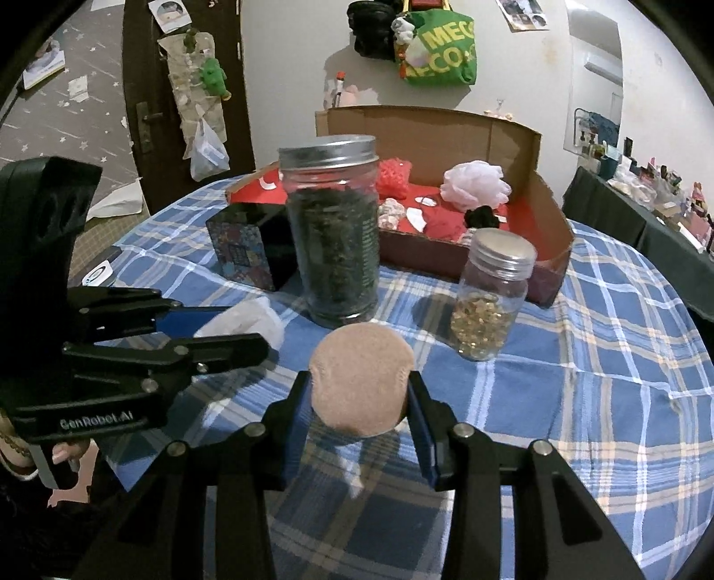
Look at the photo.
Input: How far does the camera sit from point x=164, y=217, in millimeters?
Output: 418mm
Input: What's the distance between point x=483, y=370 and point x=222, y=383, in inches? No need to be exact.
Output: 7in
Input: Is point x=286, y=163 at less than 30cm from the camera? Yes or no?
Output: yes
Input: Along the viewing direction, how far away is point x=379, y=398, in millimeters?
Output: 106mm
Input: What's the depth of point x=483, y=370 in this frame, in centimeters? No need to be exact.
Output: 16cm
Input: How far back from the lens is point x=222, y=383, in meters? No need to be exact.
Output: 0.16m
